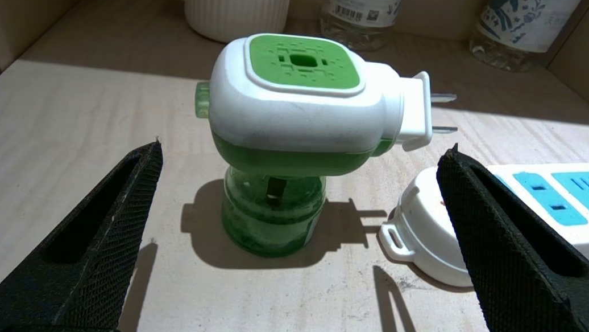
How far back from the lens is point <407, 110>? 0.131 m
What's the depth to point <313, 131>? 0.112 m
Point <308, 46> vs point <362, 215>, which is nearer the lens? point <308, 46>
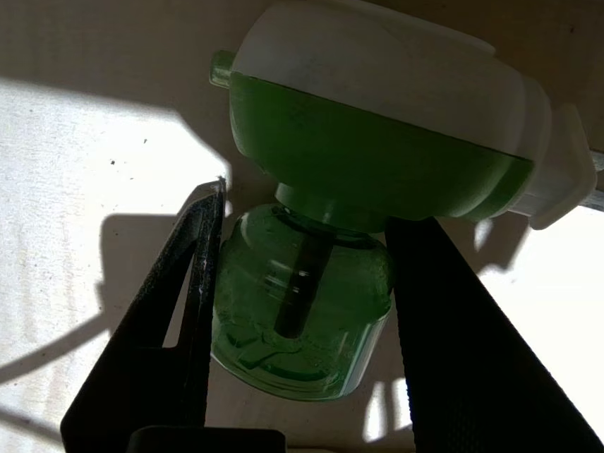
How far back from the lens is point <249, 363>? 0.115 m
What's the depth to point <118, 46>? 0.121 m
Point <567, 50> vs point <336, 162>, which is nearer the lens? point <336, 162>
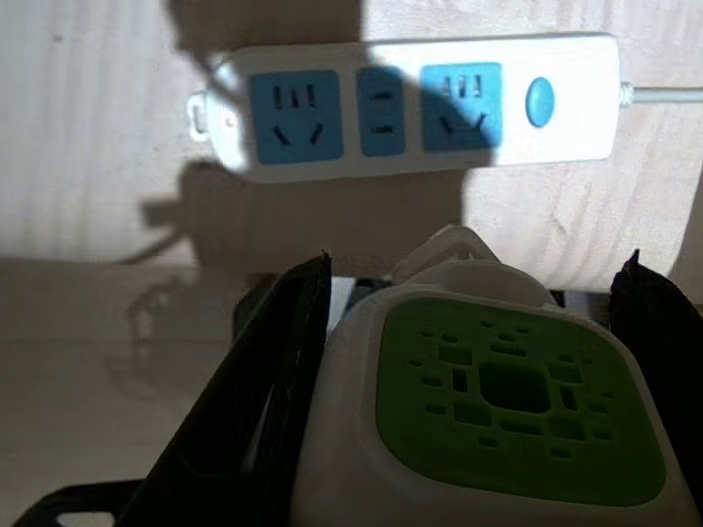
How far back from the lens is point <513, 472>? 0.074 m
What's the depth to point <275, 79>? 0.256 m
